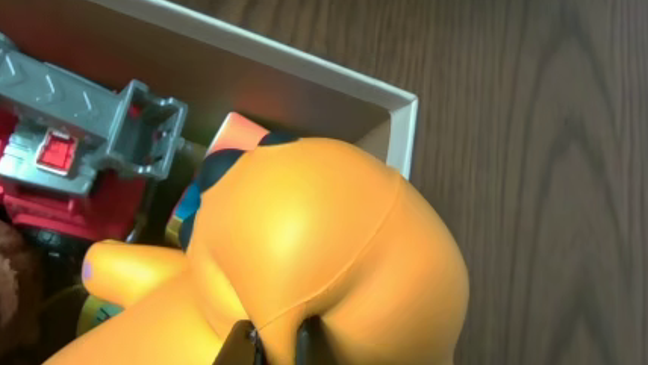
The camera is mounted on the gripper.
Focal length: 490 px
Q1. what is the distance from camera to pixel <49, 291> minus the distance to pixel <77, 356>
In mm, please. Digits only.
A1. 80

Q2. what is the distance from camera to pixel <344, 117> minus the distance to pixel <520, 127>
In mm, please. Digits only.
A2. -144

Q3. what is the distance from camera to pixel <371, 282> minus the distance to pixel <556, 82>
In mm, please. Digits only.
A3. -255

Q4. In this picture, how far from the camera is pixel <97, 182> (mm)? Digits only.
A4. 162

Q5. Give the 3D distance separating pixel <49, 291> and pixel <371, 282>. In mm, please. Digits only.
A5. 157

